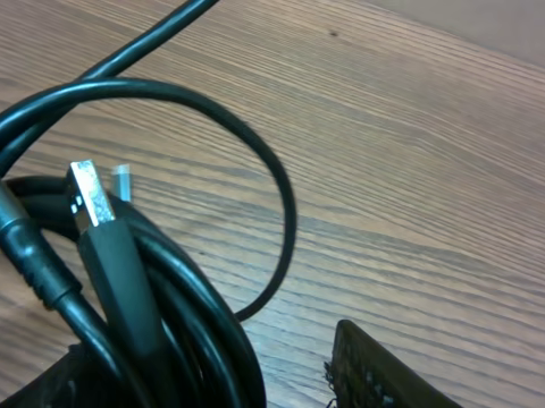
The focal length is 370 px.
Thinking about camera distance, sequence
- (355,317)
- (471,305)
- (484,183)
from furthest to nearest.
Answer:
(484,183), (471,305), (355,317)

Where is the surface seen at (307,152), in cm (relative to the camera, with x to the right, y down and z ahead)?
(2.5, -3.8, 27.7)

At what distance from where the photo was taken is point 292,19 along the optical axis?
34.8 cm

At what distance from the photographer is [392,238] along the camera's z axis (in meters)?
0.259

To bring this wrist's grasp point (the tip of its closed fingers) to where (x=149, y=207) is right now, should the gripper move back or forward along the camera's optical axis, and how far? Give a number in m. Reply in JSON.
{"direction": "forward", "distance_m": 0.133}

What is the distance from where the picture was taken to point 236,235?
23.3 cm

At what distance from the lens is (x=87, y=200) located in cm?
7.6

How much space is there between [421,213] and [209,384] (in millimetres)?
227

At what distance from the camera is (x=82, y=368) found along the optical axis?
6.4cm

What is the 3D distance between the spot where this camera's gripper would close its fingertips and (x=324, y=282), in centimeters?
14.4

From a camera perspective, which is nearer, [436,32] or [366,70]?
[366,70]

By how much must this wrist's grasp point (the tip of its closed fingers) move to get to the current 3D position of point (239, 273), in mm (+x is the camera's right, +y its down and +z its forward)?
(-12, 8, 127)

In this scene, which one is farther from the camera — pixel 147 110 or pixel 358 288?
pixel 147 110

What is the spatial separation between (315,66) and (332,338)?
0.225 meters

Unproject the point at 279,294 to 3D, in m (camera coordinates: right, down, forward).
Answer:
(0.004, 0.054, 0.222)

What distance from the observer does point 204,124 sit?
26.8 cm

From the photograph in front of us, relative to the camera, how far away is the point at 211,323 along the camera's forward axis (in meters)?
0.086

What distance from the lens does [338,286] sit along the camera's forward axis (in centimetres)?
23.4

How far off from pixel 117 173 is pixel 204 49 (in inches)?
5.46

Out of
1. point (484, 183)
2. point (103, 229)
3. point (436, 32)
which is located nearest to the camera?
point (103, 229)

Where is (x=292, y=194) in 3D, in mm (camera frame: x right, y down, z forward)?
(13, -7, 250)

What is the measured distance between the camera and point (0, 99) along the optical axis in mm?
238

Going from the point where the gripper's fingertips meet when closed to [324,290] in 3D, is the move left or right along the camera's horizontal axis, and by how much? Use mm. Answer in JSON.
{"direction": "right", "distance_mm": 40}

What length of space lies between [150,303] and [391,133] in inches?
10.65

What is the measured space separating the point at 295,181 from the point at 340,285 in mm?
76

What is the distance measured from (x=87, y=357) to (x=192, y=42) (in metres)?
0.291

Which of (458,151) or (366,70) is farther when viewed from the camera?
(366,70)
